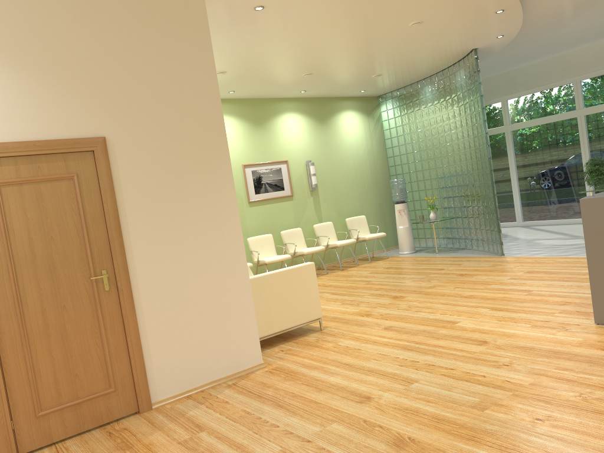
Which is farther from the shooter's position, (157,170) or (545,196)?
(545,196)

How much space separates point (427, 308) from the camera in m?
5.87

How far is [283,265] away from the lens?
32.0ft

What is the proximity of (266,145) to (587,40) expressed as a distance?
247 inches

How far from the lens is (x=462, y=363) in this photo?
13.2ft

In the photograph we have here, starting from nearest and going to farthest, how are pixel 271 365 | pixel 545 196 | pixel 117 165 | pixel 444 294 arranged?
pixel 117 165, pixel 271 365, pixel 444 294, pixel 545 196

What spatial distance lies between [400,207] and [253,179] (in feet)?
9.92

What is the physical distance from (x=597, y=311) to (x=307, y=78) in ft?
18.8

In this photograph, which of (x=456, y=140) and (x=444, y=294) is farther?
(x=456, y=140)

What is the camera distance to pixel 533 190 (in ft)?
38.4

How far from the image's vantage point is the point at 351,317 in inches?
236

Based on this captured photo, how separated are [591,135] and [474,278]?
5.54 meters

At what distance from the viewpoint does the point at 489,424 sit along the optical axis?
300 centimetres

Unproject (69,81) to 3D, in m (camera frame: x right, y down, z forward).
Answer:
(-1.69, -1.06, 3.81)

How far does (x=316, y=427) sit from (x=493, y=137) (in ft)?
34.6

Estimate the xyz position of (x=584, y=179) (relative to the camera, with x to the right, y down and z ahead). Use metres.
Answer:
(5.42, -0.90, 10.03)

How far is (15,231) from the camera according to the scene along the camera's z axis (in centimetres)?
357

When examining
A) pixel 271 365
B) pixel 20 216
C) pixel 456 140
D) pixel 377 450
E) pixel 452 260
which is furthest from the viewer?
pixel 456 140

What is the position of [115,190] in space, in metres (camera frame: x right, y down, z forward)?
(-1.41, -0.28, 3.97)

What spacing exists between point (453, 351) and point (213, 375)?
200 cm

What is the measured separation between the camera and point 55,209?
3.73 meters

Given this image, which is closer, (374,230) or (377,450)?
(377,450)

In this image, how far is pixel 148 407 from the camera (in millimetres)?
4022
